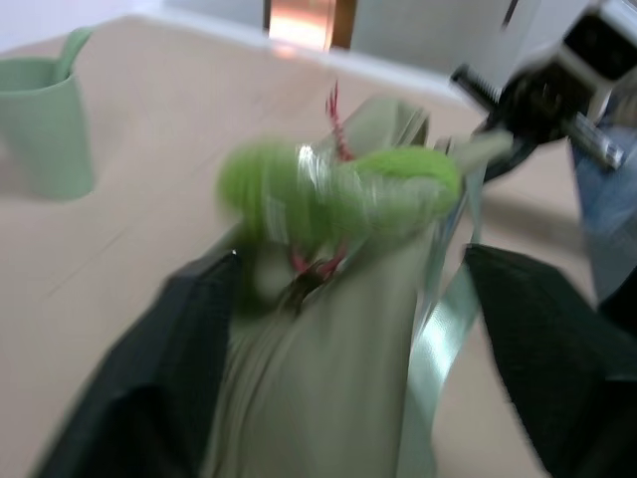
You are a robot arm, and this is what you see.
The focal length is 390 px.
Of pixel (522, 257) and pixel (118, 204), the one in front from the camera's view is pixel (522, 257).
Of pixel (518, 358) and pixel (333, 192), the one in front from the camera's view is pixel (518, 358).
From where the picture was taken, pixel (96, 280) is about 11.3 inches away.
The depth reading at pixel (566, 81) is 10.0 inches.
